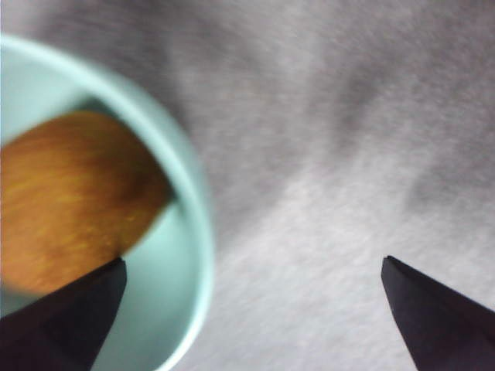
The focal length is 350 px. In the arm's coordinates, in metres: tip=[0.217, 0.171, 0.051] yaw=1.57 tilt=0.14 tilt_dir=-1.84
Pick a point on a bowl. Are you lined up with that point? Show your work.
Bowl: at (49, 83)
Going straight down, the gripper lands at: (265, 227)
Gap right in the image ≈ -0.087 m
Gap up in the image ≈ 0.060 m
Image right, in the arm's axes = (cos(yaw), sin(yaw)) = (cos(1.57), sin(1.57)) = (0.001, 1.000)
Image up, in the arm's axes = (-sin(yaw), cos(yaw)) = (-1.000, 0.001)
Move = gap right * image right + gap up * image up = -0.087 * (0.001, 1.000) + 0.060 * (-1.000, 0.001) = (-0.060, -0.087) m
Target = tip + move = (0.217, 0.171) + (-0.060, -0.087) = (0.157, 0.084) m
Length of the move = sqrt((-0.060)^2 + (-0.087)^2) = 0.106 m
Lined up (within 0.02 m)? 0.106 >= 0.02, so no
